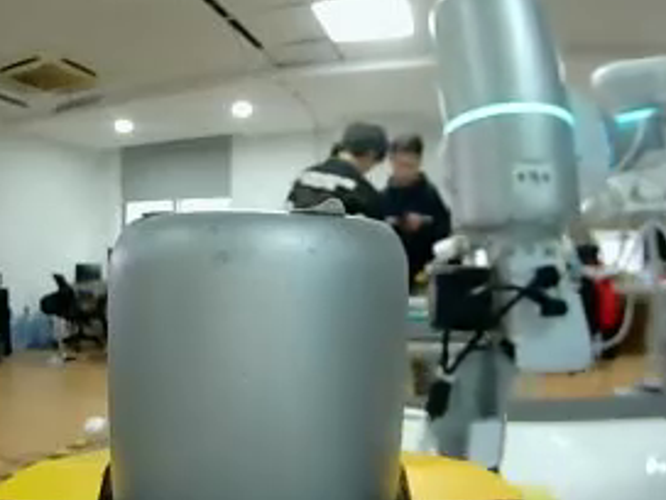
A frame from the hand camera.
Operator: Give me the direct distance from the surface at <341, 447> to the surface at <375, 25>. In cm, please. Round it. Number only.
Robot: 364
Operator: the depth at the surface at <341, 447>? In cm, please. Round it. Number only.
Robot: 7
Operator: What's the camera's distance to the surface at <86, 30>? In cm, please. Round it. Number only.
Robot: 307
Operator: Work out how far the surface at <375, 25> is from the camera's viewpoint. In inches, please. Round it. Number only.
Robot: 132
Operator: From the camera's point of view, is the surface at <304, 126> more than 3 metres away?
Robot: Yes
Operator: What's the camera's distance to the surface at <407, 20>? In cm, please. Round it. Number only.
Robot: 328
